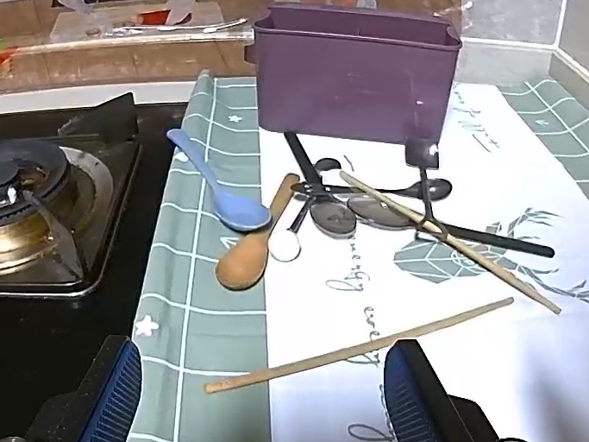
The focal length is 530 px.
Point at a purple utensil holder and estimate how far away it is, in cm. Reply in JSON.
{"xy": [336, 70], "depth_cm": 46.0}
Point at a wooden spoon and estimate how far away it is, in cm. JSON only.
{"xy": [241, 265], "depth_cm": 34.9}
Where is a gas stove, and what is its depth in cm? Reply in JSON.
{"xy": [59, 245], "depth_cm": 36.1}
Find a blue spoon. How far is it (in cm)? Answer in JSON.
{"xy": [246, 214], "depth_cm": 38.7}
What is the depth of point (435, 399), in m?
0.089
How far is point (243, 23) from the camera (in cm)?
59.0
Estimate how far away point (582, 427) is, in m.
0.241
